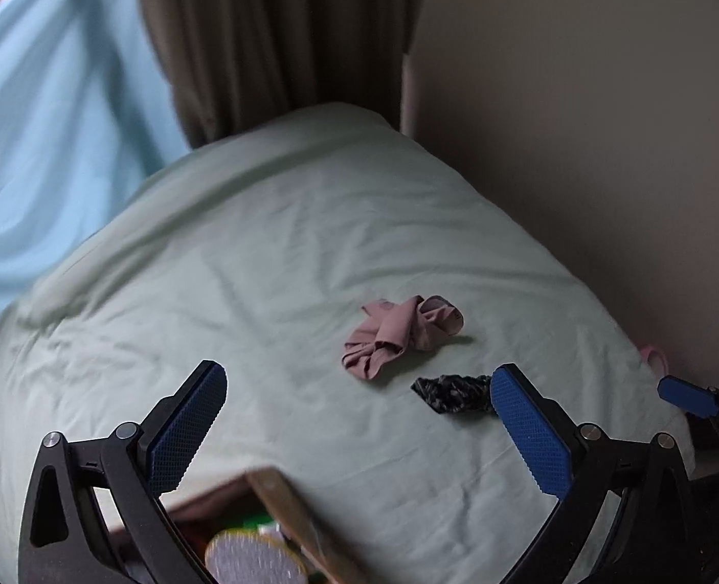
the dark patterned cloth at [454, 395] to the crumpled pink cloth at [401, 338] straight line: 84 mm.
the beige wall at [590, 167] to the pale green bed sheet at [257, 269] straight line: 586 mm.
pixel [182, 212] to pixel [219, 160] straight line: 118 mm.
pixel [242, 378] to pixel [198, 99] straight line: 489 mm.
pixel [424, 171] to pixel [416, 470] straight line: 462 mm.
